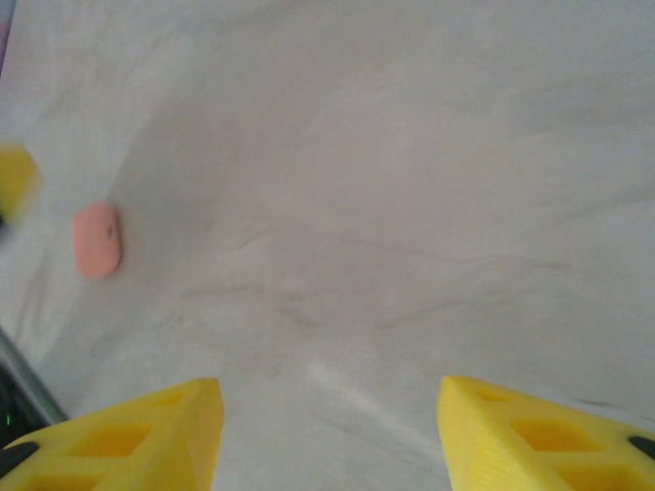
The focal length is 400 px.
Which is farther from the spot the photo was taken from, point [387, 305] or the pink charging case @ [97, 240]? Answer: The pink charging case @ [97, 240]
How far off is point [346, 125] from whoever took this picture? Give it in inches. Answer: 8.7in
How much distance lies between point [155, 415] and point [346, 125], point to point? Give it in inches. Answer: 7.2in
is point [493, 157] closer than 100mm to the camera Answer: Nope
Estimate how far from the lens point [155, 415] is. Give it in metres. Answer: 0.072m
